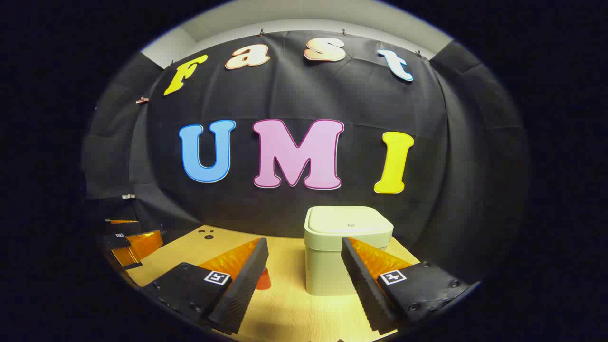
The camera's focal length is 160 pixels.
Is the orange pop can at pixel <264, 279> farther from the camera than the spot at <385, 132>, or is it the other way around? Looks like the spot at <385, 132>.
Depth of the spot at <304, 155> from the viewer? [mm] Maybe 578 mm.
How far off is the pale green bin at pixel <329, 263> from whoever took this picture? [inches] 11.0 in, roughly.
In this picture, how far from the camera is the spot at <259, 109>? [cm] Close to 53.8 cm.
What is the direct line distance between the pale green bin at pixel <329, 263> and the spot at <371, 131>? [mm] Around 536 mm, point to point.
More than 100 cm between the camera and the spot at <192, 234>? No.
